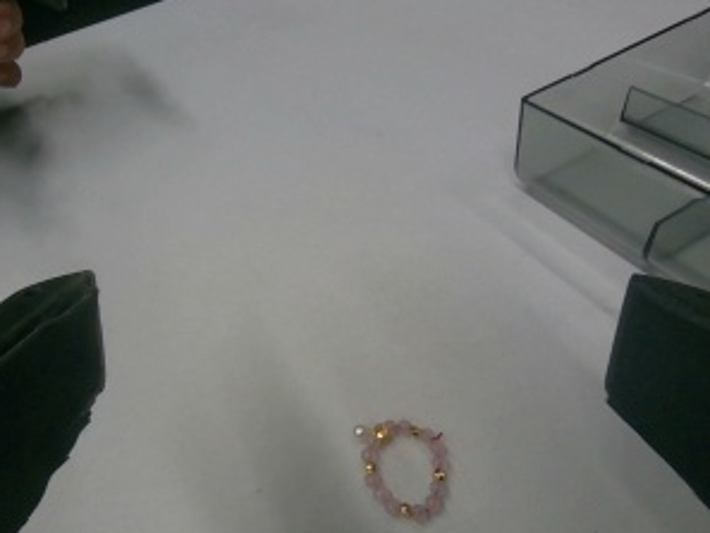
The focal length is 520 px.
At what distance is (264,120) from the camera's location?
0.294m

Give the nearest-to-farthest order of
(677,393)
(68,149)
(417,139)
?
1. (677,393)
2. (417,139)
3. (68,149)

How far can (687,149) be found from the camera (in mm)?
226

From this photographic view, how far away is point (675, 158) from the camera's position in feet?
0.748

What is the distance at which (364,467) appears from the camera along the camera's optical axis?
6.19 inches

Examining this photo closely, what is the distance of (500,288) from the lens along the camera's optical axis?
19.8cm

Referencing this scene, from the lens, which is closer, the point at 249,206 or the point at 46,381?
the point at 46,381

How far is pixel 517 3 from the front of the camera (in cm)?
35.8

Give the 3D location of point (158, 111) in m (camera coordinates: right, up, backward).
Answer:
(-0.125, 0.099, -0.317)

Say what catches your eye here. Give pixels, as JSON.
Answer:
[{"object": "bracelet", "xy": [405, 469]}]

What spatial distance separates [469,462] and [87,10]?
501 mm

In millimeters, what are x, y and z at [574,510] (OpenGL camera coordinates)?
(58, -65, -146)

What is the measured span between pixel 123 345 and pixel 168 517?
0.237 ft

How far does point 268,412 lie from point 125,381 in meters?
0.058

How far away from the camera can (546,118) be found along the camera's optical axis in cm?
19.3

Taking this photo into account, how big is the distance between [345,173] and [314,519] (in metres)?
0.158

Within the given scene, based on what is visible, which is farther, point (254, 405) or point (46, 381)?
point (254, 405)

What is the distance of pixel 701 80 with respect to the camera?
25.4cm
